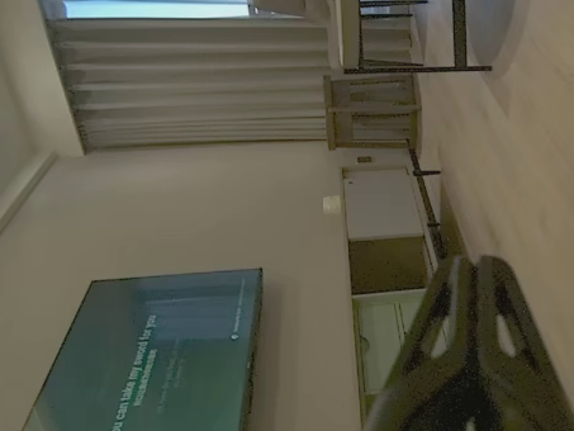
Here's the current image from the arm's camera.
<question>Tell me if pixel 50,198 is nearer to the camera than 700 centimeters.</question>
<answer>yes</answer>
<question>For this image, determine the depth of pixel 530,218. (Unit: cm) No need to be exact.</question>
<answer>155 centimeters</answer>
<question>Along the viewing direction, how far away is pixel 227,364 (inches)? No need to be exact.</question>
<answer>114 inches</answer>
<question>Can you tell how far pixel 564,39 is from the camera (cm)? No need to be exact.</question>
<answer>120 centimeters</answer>
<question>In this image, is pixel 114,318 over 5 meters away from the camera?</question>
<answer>no</answer>
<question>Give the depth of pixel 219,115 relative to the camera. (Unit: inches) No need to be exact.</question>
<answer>179 inches</answer>
